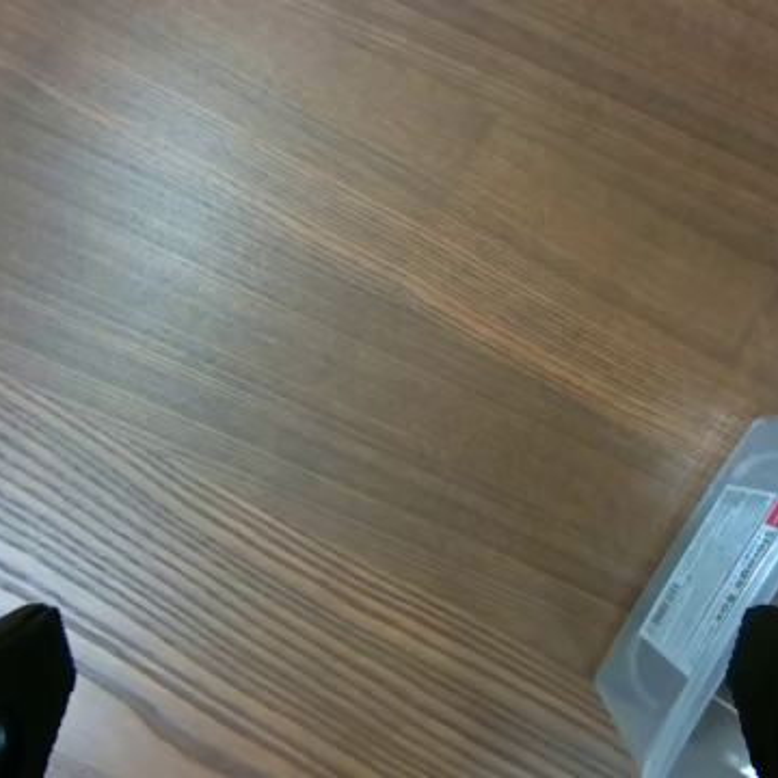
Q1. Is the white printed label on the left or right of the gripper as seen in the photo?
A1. Should be right.

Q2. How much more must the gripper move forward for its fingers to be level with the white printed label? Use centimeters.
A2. 16 centimetres or so.

